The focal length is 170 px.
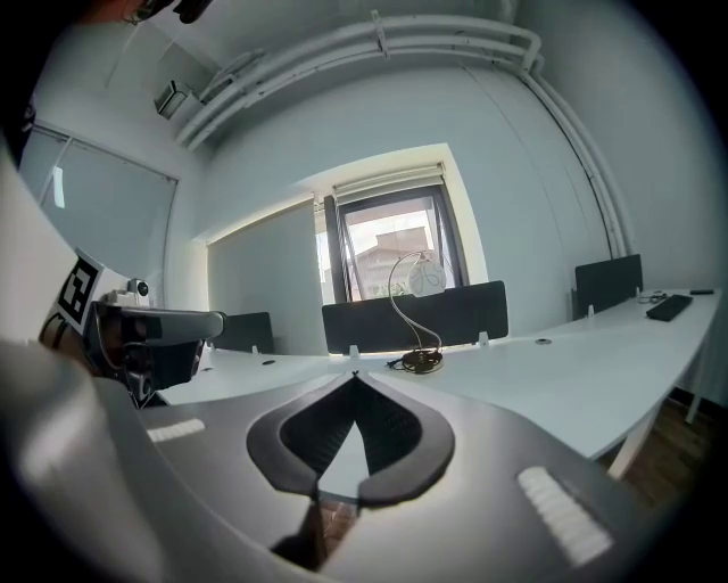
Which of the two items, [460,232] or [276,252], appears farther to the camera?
[276,252]

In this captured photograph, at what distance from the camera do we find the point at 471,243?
0.767 m

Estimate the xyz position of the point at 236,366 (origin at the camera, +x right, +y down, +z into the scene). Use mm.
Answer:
(-619, 379, 693)

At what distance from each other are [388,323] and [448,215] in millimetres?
760

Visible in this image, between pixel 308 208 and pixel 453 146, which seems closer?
pixel 453 146

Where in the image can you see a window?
(387, 246)

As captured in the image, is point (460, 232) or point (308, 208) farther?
point (308, 208)

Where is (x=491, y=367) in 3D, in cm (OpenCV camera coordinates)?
(39.5, 23.7, 42.2)

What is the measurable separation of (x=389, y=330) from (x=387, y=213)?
0.845 metres

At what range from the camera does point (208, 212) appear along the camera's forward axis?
1.106 meters

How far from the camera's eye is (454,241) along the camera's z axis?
0.932 meters

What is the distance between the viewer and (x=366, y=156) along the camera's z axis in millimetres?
790

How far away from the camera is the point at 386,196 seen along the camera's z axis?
1061 millimetres

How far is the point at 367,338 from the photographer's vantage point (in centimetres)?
71.9

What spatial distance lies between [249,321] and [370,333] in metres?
0.724

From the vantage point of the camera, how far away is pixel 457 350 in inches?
24.29

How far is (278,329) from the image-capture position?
1.054 meters

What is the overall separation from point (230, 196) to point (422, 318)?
1.556 metres
